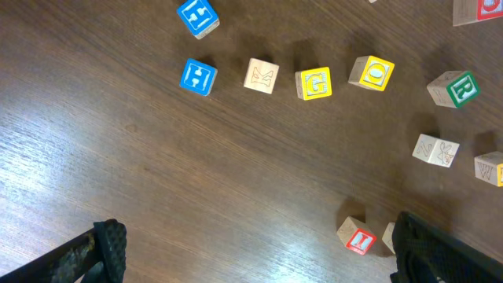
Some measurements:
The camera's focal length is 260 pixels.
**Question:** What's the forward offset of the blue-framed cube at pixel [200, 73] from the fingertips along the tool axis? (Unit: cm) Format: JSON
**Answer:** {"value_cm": 19.5}

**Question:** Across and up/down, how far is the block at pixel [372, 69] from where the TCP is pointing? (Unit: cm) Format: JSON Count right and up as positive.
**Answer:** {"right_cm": 12.8, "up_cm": 2.3}

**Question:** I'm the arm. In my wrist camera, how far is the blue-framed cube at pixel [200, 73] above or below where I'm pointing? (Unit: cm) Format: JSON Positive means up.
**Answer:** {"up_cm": 2.0}

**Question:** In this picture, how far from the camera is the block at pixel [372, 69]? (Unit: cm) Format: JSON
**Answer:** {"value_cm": 26.9}

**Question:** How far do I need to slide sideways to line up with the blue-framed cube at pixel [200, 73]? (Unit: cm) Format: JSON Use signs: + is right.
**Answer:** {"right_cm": -5.3}

